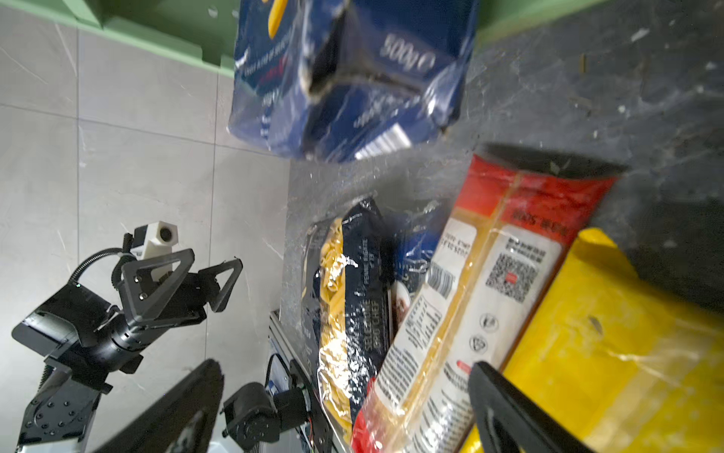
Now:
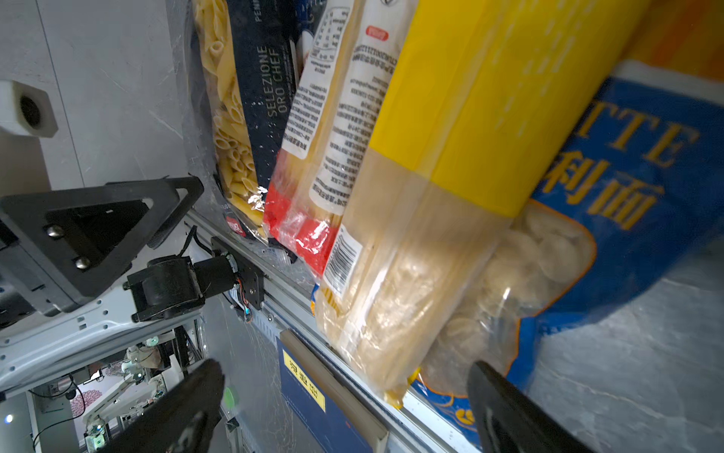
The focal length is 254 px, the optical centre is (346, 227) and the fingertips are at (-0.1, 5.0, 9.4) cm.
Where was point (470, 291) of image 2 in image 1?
out of view
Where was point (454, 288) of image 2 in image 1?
out of view
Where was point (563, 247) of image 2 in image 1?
out of view
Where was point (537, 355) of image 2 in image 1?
out of view
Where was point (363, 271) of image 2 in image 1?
out of view
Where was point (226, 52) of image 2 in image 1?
[339, 294]
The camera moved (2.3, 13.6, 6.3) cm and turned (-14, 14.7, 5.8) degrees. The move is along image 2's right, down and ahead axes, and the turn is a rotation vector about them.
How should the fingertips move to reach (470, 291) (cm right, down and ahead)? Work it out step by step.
Same point in image 1: out of view, so can't triangulate
Depth ≈ 12.9 cm
Right of the camera ≈ 6.3 cm
Down from the camera ≈ 3.1 cm
From the fingertips = (right, down, depth) − fingertips = (6.3, 3.1, 12.9) − (-0.1, 5.0, 9.4) = (6.4, -1.9, 3.5) cm
Between the fingers? no
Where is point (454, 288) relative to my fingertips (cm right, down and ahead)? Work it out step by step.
Same point in image 1: out of view, so can't triangulate
Depth ≈ 11.8 cm
Right of the camera = (x − centre x) × depth ÷ focal length = (454 − 346) × 11.8 ÷ 254 = 5.0 cm
Down from the camera = (y − centre y) × depth ÷ focal length = (288 − 227) × 11.8 ÷ 254 = 2.8 cm
From the fingertips = (right, down, depth) − fingertips = (5.0, 2.8, 11.8) − (-0.1, 5.0, 9.4) = (5.1, -2.2, 2.4) cm
Between the fingers? no
